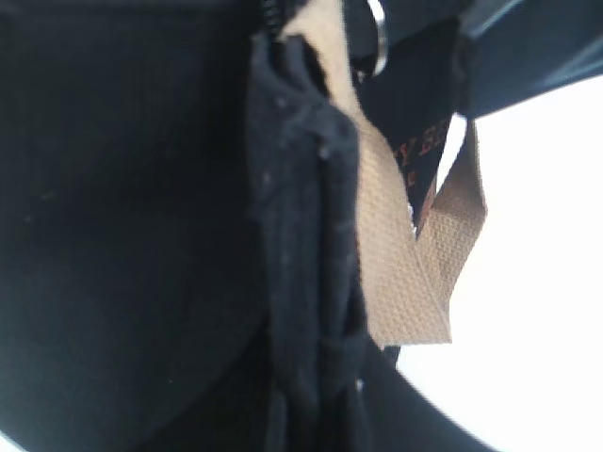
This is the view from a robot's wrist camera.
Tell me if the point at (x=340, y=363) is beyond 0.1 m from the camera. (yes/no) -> No
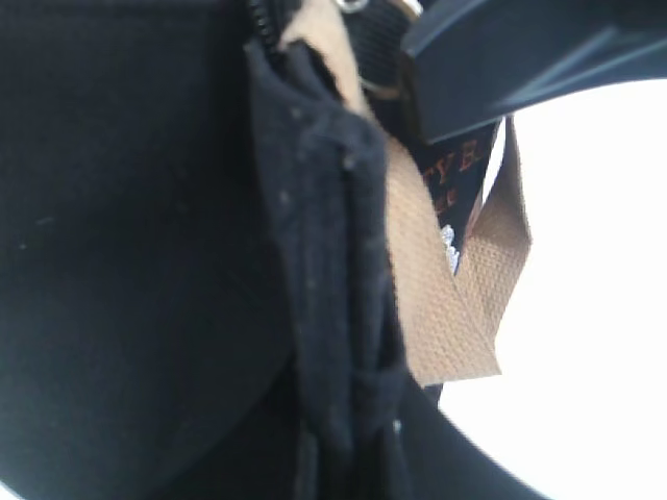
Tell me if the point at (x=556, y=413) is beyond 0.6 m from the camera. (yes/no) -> No
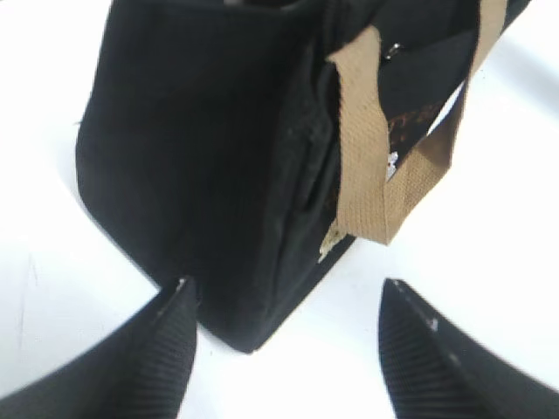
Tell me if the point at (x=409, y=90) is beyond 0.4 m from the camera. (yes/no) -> No
